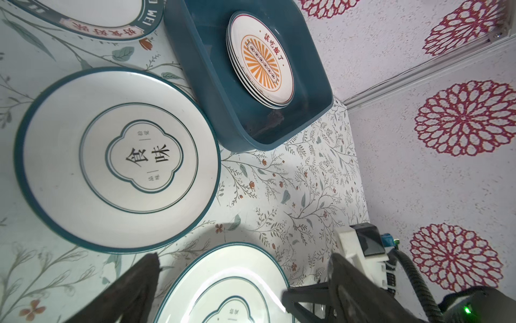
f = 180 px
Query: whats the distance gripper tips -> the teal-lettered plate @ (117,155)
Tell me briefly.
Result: The straight-line distance between the gripper tips and the teal-lettered plate @ (117,155) is 16.8 cm.
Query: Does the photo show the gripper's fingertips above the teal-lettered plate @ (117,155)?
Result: No.
